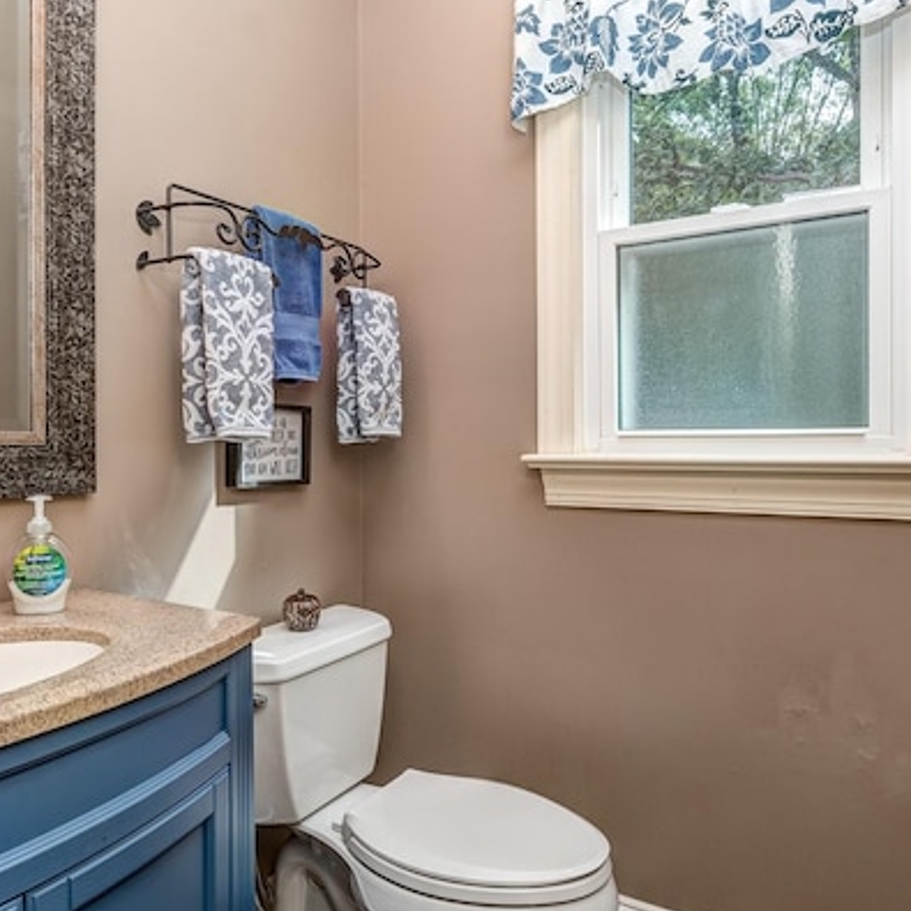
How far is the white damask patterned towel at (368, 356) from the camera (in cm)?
174.3
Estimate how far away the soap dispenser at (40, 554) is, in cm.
113.4
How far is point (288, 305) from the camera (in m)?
1.608
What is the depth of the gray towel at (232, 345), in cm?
138.2
